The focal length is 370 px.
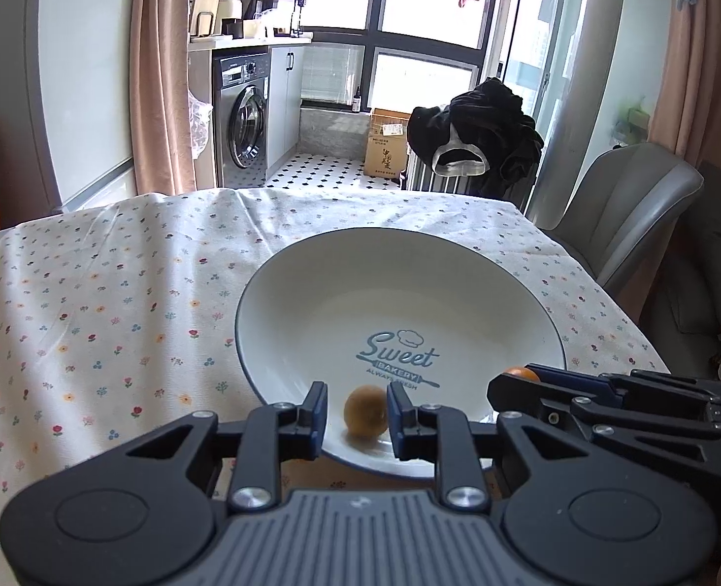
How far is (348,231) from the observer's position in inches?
11.07

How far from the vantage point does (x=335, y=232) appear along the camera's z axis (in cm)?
27.7

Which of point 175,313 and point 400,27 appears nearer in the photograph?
point 175,313

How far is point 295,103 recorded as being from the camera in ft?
7.53

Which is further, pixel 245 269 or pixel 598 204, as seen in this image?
pixel 598 204

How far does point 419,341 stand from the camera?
0.25m

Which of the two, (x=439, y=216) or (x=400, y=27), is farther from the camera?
(x=400, y=27)

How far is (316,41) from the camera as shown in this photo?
219.8cm

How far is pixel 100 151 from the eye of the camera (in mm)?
753

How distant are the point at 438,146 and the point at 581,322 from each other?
3.022 ft

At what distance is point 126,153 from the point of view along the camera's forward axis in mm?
869

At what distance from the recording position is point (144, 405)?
0.601ft

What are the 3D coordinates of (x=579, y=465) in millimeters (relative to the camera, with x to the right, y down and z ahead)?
(45, 35, 59)

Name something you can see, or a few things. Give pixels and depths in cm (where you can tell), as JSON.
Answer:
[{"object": "flowered tablecloth", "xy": [98, 290], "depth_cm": 25.0}, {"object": "brownish round fruit", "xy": [366, 411]}, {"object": "plate", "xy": [285, 290], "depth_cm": 23.9}]

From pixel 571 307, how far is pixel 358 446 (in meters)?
0.26

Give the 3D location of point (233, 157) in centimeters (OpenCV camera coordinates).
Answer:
(-60.4, -65.0, 159.5)

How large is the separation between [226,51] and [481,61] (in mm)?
1785

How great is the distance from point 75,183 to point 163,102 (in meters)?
0.37
